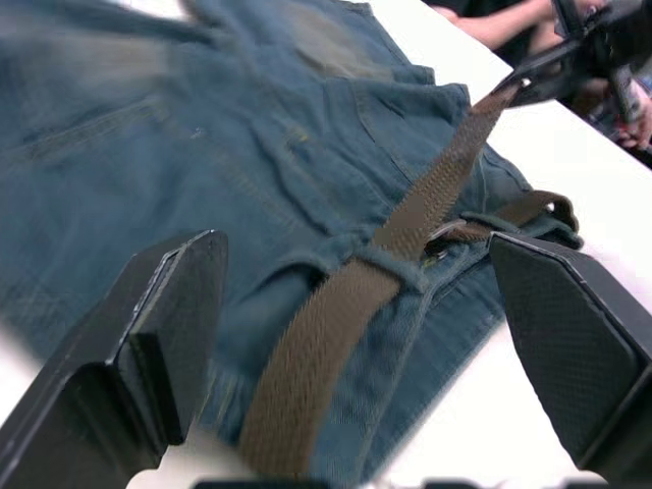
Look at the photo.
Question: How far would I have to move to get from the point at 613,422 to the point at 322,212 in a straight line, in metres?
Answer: Approximately 0.239 meters.

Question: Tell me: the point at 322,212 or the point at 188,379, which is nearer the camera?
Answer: The point at 188,379.

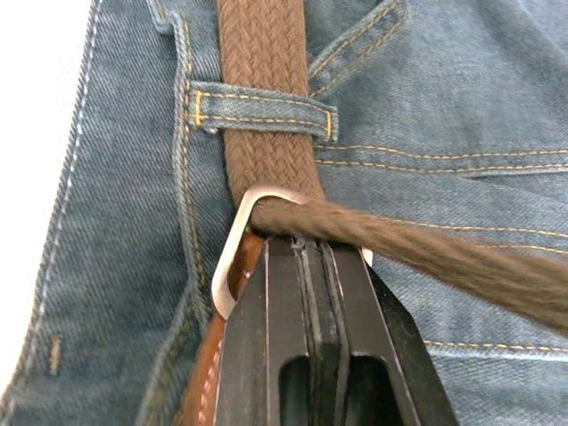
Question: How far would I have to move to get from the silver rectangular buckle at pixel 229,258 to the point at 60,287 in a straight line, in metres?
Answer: Approximately 0.045 meters.

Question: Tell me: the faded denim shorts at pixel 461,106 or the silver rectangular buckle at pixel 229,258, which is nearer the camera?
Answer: The silver rectangular buckle.

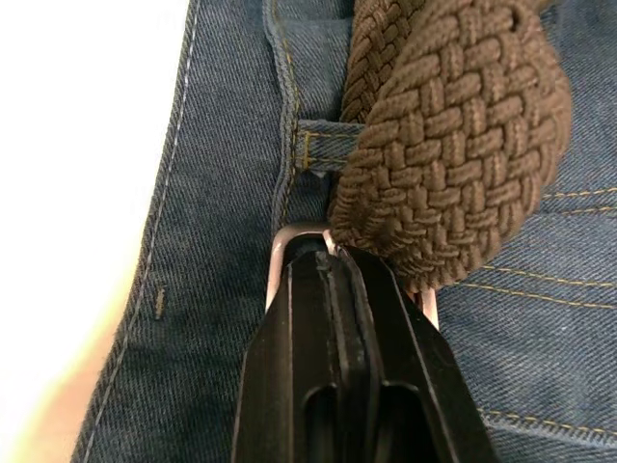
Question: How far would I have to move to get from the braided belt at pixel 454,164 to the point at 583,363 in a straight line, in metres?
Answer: Approximately 0.068 meters.

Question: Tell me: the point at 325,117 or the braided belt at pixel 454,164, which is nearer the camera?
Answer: The braided belt at pixel 454,164.

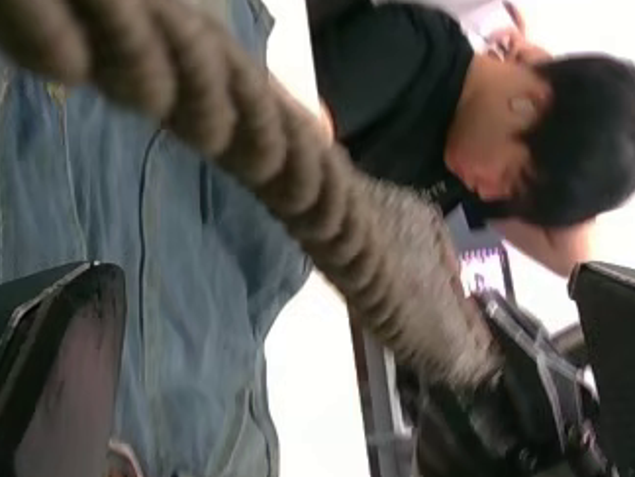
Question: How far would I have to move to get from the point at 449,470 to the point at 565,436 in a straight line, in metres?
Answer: Approximately 0.033 meters.

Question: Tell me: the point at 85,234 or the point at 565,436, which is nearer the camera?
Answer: The point at 565,436.

